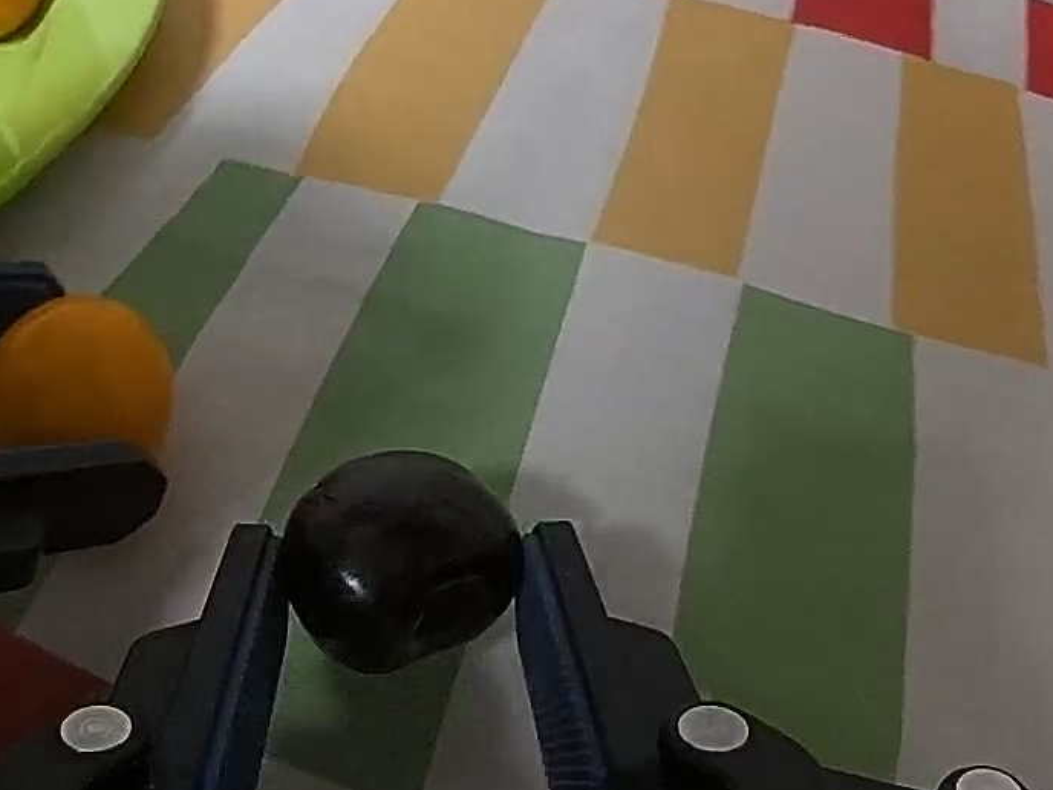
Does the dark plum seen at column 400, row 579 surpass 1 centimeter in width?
yes
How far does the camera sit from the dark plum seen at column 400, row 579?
around 10.8 centimeters
